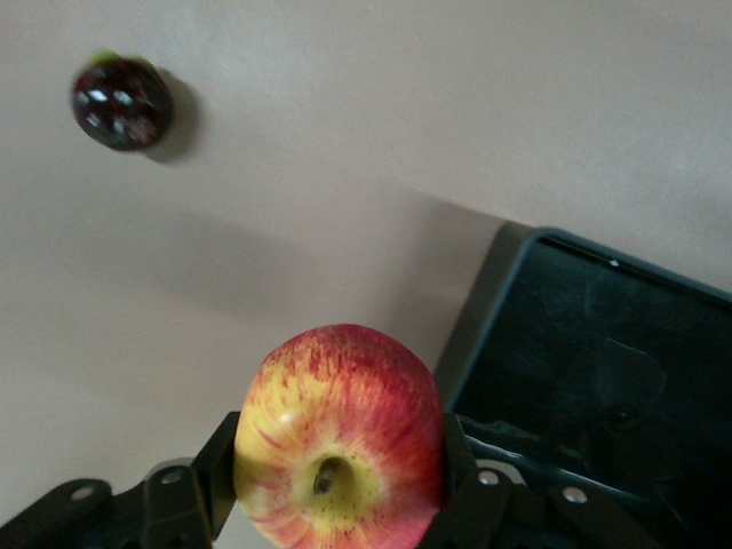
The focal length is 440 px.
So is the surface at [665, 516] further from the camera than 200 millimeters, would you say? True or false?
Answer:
true
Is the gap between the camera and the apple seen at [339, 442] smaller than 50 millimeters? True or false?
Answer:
false
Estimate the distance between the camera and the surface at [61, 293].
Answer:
372 millimeters
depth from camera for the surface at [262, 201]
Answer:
334 millimeters
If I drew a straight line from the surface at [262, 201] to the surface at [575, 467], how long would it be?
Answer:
330 millimeters
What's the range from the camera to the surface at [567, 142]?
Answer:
302 millimeters
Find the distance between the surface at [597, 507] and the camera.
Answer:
100 millimeters
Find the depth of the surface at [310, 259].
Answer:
342 millimeters
